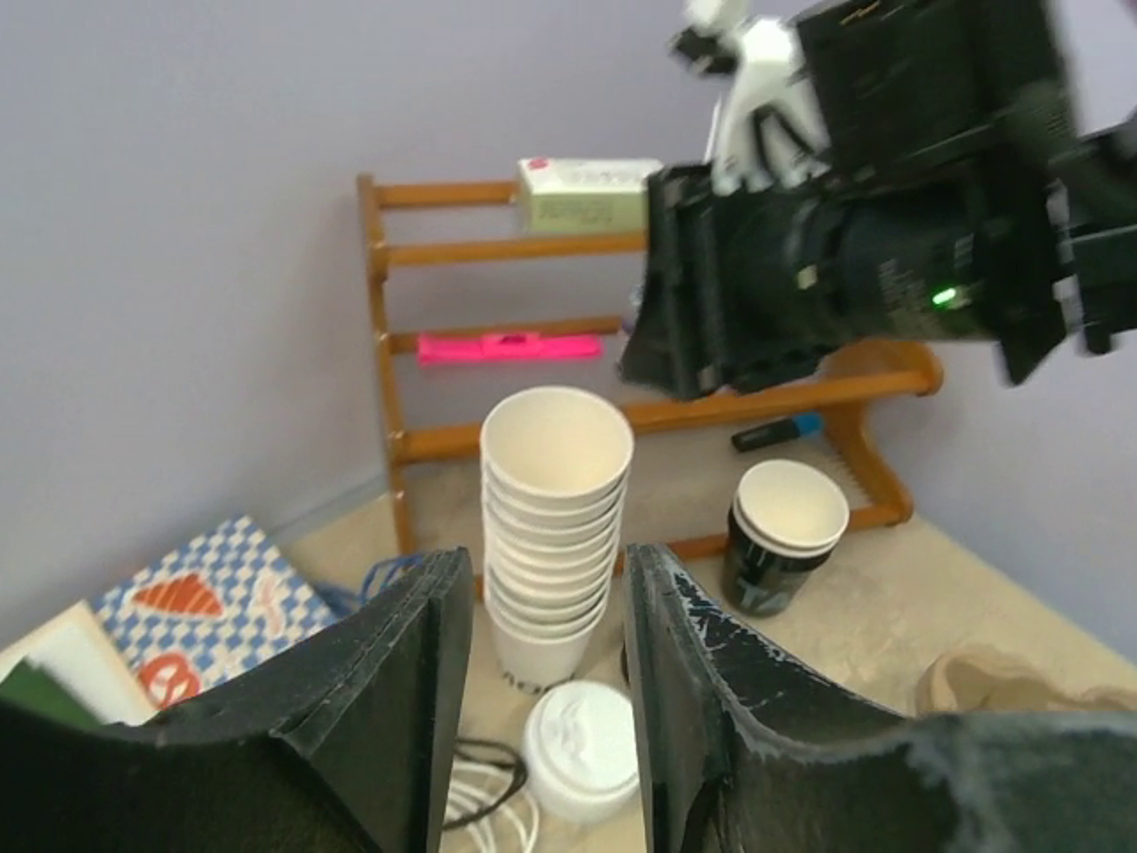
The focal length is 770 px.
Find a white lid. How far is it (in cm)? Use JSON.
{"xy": [587, 736], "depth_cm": 53.7}
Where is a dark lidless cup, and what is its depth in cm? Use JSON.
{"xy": [791, 510], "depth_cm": 60.2}
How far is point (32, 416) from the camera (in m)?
0.500
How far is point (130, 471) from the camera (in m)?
0.573
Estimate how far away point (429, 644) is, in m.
0.107
